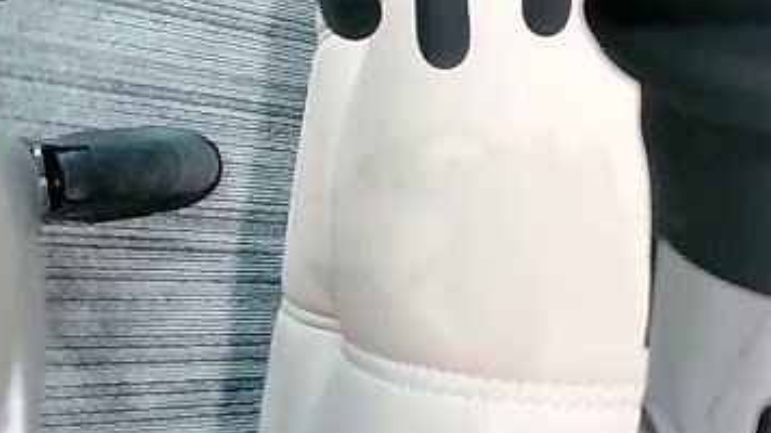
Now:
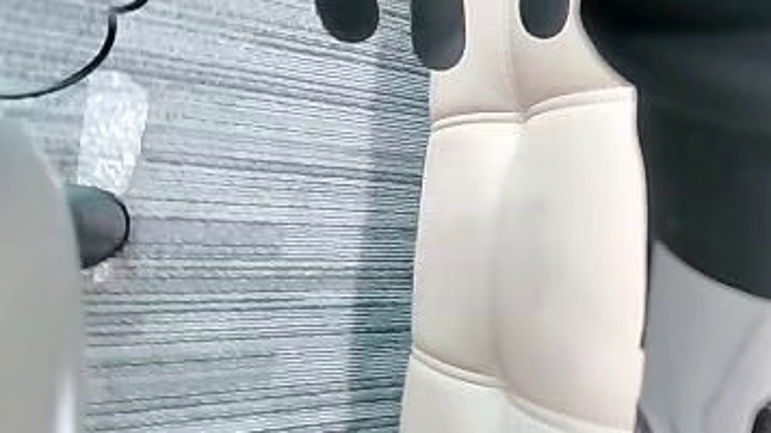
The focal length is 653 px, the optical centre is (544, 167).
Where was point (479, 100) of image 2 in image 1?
hidden
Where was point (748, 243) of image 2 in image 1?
on the gripper
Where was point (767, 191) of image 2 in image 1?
on the gripper
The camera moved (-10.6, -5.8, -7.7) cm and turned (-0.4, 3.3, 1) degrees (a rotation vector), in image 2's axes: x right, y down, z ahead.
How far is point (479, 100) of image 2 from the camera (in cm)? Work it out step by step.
Same point in image 1: hidden, so can't triangulate
Estimated depth ≈ 51.8 cm
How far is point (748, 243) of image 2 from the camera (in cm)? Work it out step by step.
Same point in image 1: it moves with the camera, so can't triangulate
Estimated depth ≈ 6.7 cm
